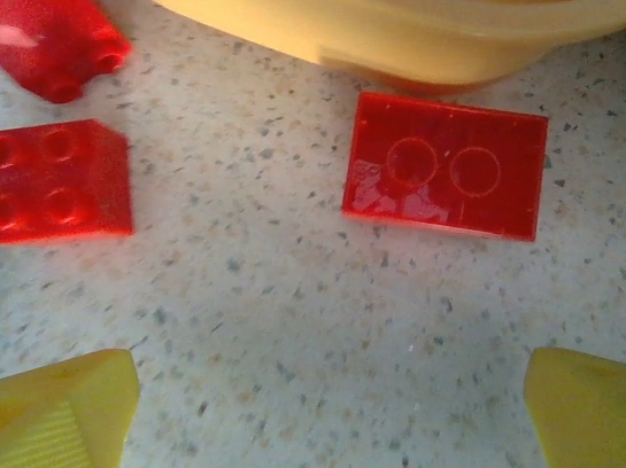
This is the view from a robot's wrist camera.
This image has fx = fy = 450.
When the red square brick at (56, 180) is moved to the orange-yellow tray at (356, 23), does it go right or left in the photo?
Right.

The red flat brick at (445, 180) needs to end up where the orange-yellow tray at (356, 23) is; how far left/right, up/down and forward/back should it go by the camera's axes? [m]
0.024 meters left, 0.028 meters up and 0.027 meters back.

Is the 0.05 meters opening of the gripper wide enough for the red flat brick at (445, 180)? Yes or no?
Yes.

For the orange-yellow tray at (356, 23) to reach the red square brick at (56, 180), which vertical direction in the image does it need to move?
Down.

